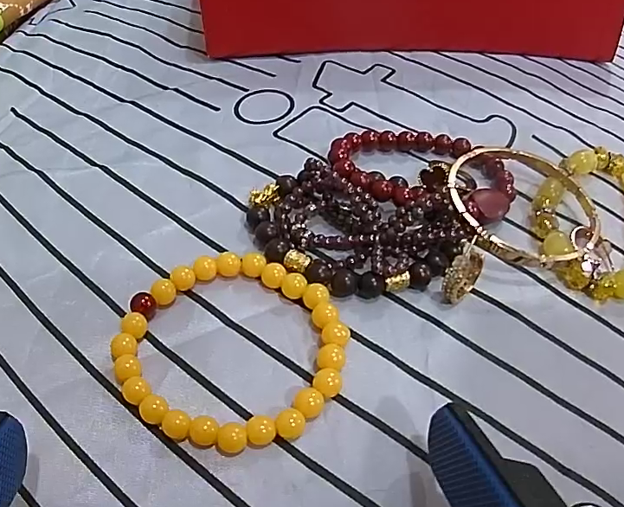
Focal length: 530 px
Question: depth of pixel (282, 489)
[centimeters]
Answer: 11.8cm

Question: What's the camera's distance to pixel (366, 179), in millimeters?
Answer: 176mm

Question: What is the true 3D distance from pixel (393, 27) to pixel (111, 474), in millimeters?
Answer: 232mm

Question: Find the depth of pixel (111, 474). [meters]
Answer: 0.117m

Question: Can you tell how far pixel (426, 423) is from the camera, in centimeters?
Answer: 13.1cm

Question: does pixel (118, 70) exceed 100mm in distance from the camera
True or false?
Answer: true

